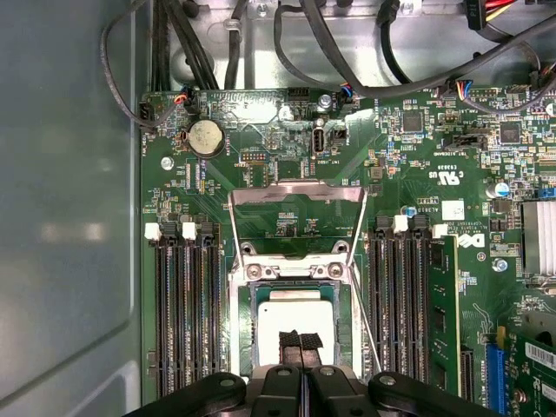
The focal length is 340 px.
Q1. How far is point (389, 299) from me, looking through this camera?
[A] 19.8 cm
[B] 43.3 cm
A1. A

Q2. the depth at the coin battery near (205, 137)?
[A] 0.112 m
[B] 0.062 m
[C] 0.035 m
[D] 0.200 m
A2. D

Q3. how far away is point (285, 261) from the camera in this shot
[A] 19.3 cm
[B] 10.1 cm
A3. A

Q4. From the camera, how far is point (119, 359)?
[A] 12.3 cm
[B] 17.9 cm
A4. B

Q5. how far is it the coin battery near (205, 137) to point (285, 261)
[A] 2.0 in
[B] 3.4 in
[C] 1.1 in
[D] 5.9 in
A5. B

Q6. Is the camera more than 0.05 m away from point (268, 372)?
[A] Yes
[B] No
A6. A

